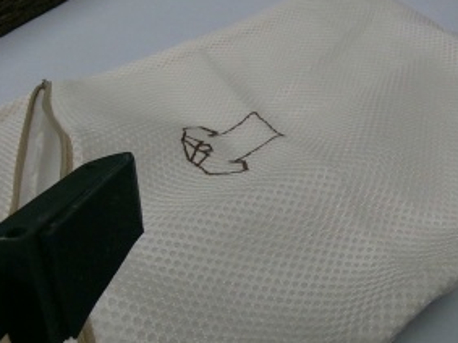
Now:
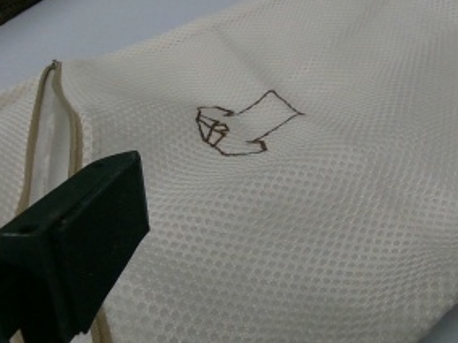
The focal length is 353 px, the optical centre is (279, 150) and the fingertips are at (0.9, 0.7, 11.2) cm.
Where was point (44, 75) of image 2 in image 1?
[34, 94]
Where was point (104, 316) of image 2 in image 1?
[90, 327]
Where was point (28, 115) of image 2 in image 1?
[17, 134]
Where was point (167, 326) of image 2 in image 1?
[150, 336]
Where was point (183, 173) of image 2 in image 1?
[168, 192]
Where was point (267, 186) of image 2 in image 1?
[247, 204]
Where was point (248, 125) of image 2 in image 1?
[231, 145]
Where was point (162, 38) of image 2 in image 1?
[150, 59]
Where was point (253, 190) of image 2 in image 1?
[233, 207]
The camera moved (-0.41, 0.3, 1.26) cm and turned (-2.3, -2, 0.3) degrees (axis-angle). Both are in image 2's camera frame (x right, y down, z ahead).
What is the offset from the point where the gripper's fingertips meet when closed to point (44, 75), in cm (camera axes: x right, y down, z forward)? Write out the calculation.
In image 1: (34, 94)
Lens distortion: small
Corrected for the turn = (34, 94) rotated by (2.3, 2, -0.3) degrees = (50, 82)
Parallax in y = 82 - 75 = 7 px, too small to triangulate
Depth ≈ 24.6 cm
Right of the camera = (x - centre x) × depth / focal length = (44 - 279) × 24.6 / 353 = -16.4 cm
Down from the camera = (y - centre y) × depth / focal length = (75 - 150) × 24.6 / 353 = -5.2 cm
Offset = (right, down, depth) - fingertips = (-16.4, -5.2, 24.6) - (0.9, 0.7, 11.2) = (-17.3, -5.9, 13.4) cm
Would closing now pinch that exact spot? no
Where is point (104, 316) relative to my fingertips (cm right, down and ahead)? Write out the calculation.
In image 1: (90, 327)
Lens distortion: small
Corrected for the turn = (90, 327) rotated by (2.3, 2, -0.3) degrees = (110, 308)
Parallax in y = 308 - 316 = -8 px, too small to triangulate
Depth ≈ 12.9 cm
Right of the camera = (x - centre x) × depth / focal length = (104 - 279) × 12.9 / 353 = -6.4 cm
Down from the camera = (y - centre y) × depth / focal length = (316 - 150) × 12.9 / 353 = 6.1 cm
Offset = (right, down, depth) - fingertips = (-6.4, 6.1, 12.9) - (0.9, 0.7, 11.2) = (-7.3, 5.4, 1.7) cm
Would closing now pinch that exact spot? no
